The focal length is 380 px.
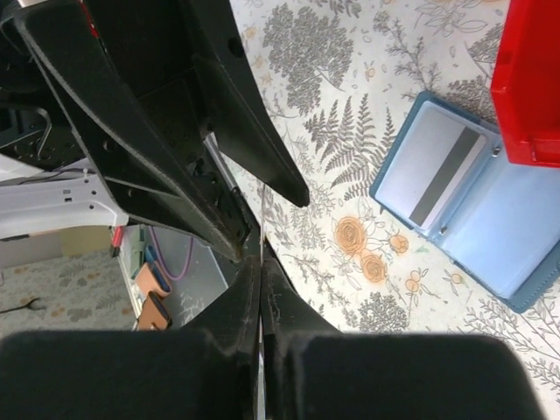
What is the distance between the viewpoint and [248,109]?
0.567 ft

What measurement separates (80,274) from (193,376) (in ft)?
8.262

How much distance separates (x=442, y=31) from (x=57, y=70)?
0.933 ft

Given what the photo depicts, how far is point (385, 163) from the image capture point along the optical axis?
13.59 inches

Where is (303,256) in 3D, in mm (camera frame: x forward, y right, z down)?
(452, 27, 56)

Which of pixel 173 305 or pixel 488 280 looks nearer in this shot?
pixel 488 280

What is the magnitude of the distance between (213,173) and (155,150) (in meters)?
0.420

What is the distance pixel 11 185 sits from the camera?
1.327ft

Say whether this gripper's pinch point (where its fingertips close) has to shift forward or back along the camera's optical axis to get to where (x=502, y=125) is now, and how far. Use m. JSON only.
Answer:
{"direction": "forward", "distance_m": 0.074}

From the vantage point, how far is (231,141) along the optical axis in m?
0.199

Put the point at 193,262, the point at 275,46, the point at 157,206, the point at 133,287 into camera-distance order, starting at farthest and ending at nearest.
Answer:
the point at 133,287
the point at 193,262
the point at 275,46
the point at 157,206

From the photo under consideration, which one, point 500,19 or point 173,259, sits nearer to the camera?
point 500,19

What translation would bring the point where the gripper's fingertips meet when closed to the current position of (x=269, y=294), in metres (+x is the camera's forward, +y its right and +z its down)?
(-0.051, 0.004, 0.002)

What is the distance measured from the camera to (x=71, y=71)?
13.9cm

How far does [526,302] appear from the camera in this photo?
0.265m

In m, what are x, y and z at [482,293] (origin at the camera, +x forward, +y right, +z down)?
(0.296, 0.156, 0.065)

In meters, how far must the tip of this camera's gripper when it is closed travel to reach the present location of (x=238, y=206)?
0.400

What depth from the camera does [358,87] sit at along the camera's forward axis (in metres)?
0.370

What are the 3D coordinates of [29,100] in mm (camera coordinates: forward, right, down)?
(237, -162, -71)

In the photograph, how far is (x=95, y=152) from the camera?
169 mm

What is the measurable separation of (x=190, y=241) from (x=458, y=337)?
65.5 cm

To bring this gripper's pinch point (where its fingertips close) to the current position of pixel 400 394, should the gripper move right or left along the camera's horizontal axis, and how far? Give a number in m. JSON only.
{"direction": "right", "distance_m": 0.016}

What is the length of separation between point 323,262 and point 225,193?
0.650 feet

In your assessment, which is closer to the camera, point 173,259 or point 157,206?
point 157,206

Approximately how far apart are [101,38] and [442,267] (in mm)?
293

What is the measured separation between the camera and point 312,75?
1.362ft

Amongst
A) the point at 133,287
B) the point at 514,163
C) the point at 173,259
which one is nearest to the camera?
the point at 514,163
